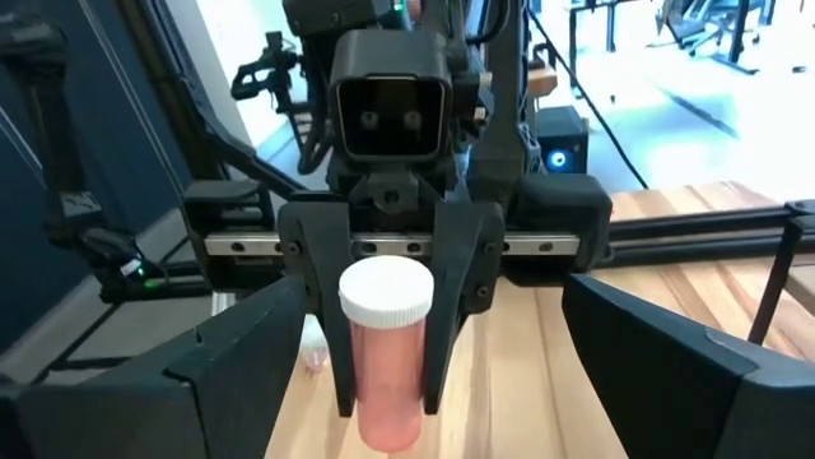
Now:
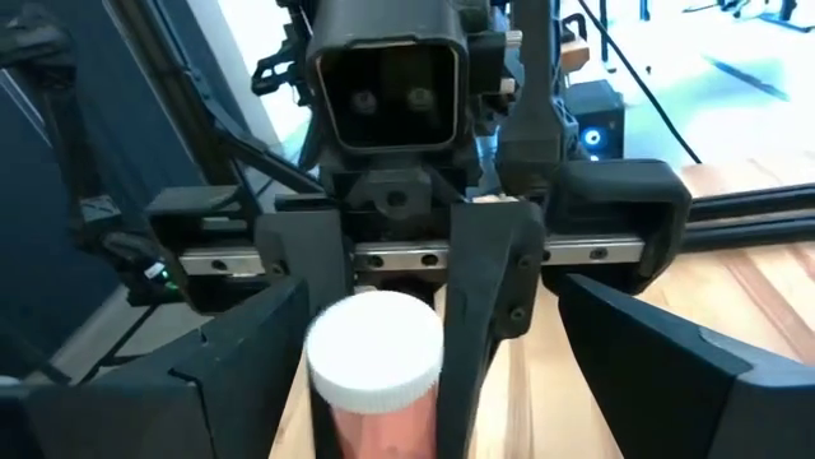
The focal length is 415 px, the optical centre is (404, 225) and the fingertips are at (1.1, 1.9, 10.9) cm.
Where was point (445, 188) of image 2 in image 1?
[428, 190]
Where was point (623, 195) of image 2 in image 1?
[563, 200]
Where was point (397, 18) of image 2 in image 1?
[401, 59]
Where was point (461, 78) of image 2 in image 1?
[446, 106]
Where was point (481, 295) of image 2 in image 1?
[456, 272]
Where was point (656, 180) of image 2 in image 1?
[588, 190]
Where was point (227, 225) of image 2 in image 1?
[244, 214]
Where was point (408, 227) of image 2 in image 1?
[397, 221]
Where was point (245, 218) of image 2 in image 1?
[261, 209]
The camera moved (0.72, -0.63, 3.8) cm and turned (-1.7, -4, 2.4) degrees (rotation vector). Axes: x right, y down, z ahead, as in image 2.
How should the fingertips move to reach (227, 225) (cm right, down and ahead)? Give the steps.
Same point in image 1: (244, 214)
Lens distortion: small
With the camera's turn undone = (244, 214) rotated by (1.7, 4, -2.4) degrees = (276, 208)
Shift in x = 276 - 227 = 49 px
Pixels from centre = 276 - 404 = -128 px
Depth = (focal length * move right - pixels from centre * move ahead) / shift = (415 * 0.72 - (-128) * 3.8) / 49 = (298.8 - (-486.4)) / 49 = 785.2 / 49 = 16.0 cm
Right of the camera = (x - centre x) * depth / focal length = (227 - 404) * 16.0 / 415 = -6.8 cm
Down from the camera = (y - centre y) * depth / focal length = (225 - 225) * 16.0 / 415 = 0.0 cm
Offset = (right, down, depth) - fingertips = (-6.8, 0.0, 16.0) - (1.1, 1.9, 10.9) = (-7.9, -1.9, 5.1) cm
Between the fingers? no
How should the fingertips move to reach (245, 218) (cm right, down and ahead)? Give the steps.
Same point in image 1: (261, 209)
Lens distortion: small
With the camera's turn undone = (261, 209) rotated by (1.7, 4, -2.4) degrees = (292, 202)
Shift in x = 292 - 245 = 47 px
Pixels from centre = 292 - 404 = -112 px
Depth = (focal length * move right - pixels from centre * move ahead) / shift = (415 * 0.72 - (-112) * 3.8) / 47 = (298.8 - (-425.6)) / 47 = 724.4 / 47 = 15.4 cm
Right of the camera = (x - centre x) * depth / focal length = (245 - 404) * 15.4 / 415 = -5.9 cm
Down from the camera = (y - centre y) * depth / focal length = (218 - 225) * 15.4 / 415 = -0.3 cm
Offset = (right, down, depth) - fingertips = (-5.9, -0.3, 15.4) - (1.1, 1.9, 10.9) = (-7.0, -2.2, 4.5) cm
Between the fingers? no
